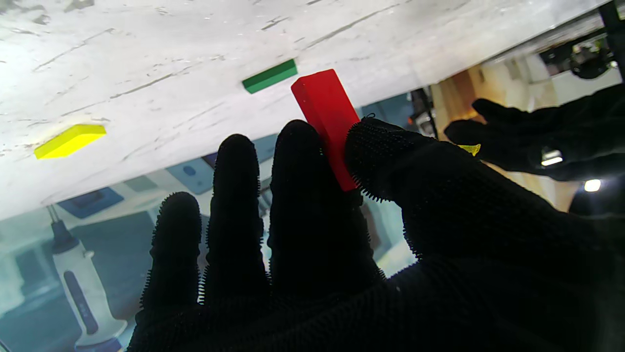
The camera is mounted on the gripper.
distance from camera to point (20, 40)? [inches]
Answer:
3.5 inches
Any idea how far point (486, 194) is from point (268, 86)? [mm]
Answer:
188 millimetres
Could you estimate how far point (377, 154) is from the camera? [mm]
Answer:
82 millimetres
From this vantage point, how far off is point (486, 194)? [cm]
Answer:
6.1 centimetres
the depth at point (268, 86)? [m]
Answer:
0.218 metres
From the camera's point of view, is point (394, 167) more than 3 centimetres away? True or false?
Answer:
true
